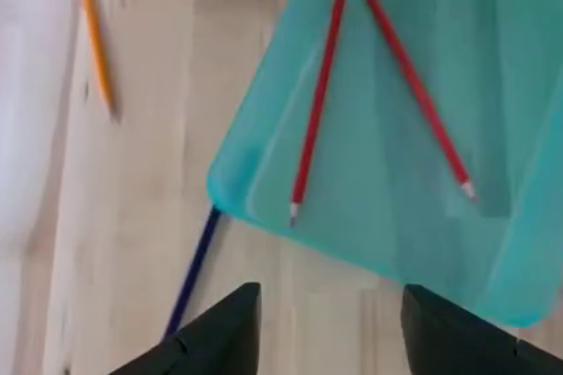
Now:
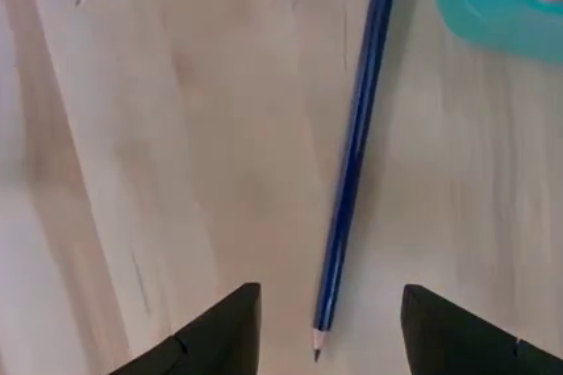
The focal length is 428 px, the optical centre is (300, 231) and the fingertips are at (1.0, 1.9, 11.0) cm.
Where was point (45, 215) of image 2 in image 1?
[25, 279]
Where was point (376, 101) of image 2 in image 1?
[211, 249]
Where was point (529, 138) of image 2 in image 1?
[285, 282]
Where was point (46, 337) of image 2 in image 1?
out of view
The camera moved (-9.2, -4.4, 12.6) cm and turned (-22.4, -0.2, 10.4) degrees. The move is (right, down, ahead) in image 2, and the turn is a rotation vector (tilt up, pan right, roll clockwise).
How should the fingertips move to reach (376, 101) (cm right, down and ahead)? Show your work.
Match in image 1: (211, 249)
Lens distortion: small
Corrected for the turn = (211, 249) rotated by (22.4, 0.2, -10.4) degrees = (197, 94)
Disparity in x = 197 − 376 = -179 px
Pixels from centre = 197 − 300 = -103 px
Depth = (focal length × move right − pixels from centre × move ahead) ÷ disparity = (428 × (-9.2) − (-103) × 12.6) ÷ (-179) = (-3937.6 − (-1297.8)) ÷ (-179) = -2639.8 ÷ (-179) = 14.7 cm
Right of the camera = (x − centre x) × depth ÷ focal length = (376 − 300) × 14.7 ÷ 428 = 2.6 cm
Down from the camera = (y − centre y) × depth ÷ focal length = (101 − 231) × 14.7 ÷ 428 = -4.5 cm
Offset = (right, down, depth) − fingertips = (2.6, -4.5, 14.7) − (1.0, 1.9, 11.0) = (1.6, -6.4, 3.7) cm
Between the fingers? no
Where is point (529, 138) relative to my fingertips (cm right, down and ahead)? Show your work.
Match in image 1: (285, 282)
Lens distortion: small
Corrected for the turn = (285, 282) rotated by (22.4, 0.2, -10.4) degrees = (280, 114)
Disparity in x = 280 − 529 = -249 px
Pixels from centre = 280 − 300 = -20 px
Depth = (focal length × move right − pixels from centre × move ahead) ÷ disparity = (428 × (-9.2) − (-20) × 12.6) ÷ (-249) = (-3937.6 − (-252)) ÷ (-249) = -3685.6 ÷ (-249) = 14.8 cm
Right of the camera = (x − centre x) × depth ÷ focal length = (529 − 300) × 14.8 ÷ 428 = 7.9 cm
Down from the camera = (y − centre y) × depth ÷ focal length = (138 − 231) × 14.8 ÷ 428 = -3.2 cm
Offset = (right, down, depth) − fingertips = (7.9, -3.2, 14.8) − (1.0, 1.9, 11.0) = (6.9, -5.1, 3.8) cm
Between the fingers? no
